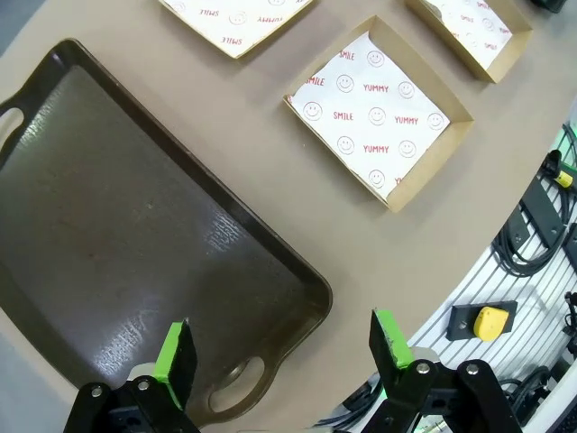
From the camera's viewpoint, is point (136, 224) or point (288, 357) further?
point (288, 357)

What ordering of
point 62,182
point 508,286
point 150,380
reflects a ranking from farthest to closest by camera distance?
1. point 508,286
2. point 62,182
3. point 150,380

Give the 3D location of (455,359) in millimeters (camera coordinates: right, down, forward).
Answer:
(296, 245, 487)

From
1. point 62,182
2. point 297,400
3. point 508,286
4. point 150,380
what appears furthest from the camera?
point 508,286

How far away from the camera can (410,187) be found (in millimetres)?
290

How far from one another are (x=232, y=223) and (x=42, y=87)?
0.26 meters

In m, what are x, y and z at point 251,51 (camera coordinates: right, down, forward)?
(-0.035, -0.162, 0.284)

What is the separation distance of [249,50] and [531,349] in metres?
0.74

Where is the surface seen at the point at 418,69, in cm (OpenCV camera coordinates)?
(12.9, -14.8, 28.1)

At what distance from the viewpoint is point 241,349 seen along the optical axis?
30.7cm

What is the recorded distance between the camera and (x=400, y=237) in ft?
1.02

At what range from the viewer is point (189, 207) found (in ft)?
0.95

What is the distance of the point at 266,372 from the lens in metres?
0.29

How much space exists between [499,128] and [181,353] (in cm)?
37.8

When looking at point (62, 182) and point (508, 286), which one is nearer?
point (62, 182)

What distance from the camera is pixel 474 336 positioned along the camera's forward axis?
0.47 metres

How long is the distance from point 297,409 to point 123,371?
19.6cm

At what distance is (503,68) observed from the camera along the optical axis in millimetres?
284

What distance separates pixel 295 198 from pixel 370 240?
3.33 inches

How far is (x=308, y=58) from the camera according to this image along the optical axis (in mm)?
289

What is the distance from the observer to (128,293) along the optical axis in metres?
0.29

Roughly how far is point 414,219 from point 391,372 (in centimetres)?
23.0

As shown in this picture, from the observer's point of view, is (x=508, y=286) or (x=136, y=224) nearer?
(x=136, y=224)
